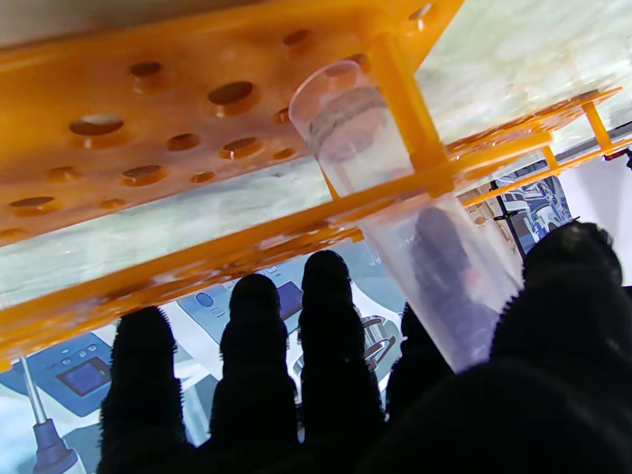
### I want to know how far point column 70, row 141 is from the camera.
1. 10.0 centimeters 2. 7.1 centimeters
1. 10.0 centimeters

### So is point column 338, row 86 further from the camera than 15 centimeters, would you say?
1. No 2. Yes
1. No

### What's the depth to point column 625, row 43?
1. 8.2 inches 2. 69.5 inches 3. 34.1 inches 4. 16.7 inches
1. 8.2 inches

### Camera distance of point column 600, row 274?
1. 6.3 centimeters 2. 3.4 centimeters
1. 6.3 centimeters

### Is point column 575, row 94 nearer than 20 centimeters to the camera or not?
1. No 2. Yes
1. No

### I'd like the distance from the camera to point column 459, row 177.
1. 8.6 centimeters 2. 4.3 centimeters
1. 8.6 centimeters

